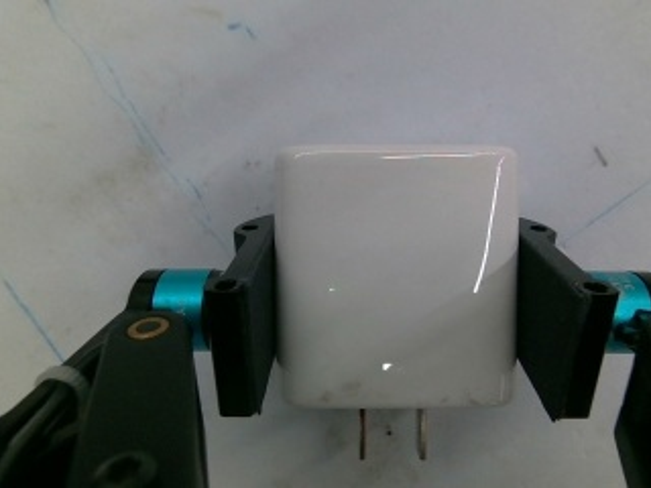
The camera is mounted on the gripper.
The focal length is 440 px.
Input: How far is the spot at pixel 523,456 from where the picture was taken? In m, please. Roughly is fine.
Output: 0.11 meters.
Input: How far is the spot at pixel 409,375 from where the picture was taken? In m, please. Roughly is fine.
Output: 0.08 meters.
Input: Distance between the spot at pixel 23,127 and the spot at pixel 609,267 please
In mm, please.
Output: 153 millimeters.
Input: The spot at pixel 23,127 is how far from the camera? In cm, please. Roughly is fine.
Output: 12 centimeters.
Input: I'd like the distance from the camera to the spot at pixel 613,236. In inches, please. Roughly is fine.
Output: 4 inches.
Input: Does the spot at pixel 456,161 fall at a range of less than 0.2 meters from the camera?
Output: Yes.
